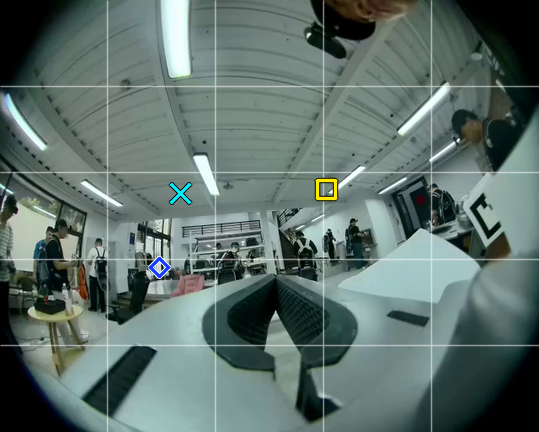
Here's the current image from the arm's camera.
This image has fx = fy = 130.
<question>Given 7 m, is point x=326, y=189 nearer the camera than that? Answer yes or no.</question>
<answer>yes</answer>
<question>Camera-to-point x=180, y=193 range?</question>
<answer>Approximately 2.76 m.</answer>
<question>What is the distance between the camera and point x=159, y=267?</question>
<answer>Point x=159, y=267 sits about 5.31 m away.</answer>
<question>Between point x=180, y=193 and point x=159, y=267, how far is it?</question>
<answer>Roughly 5.82 m.</answer>
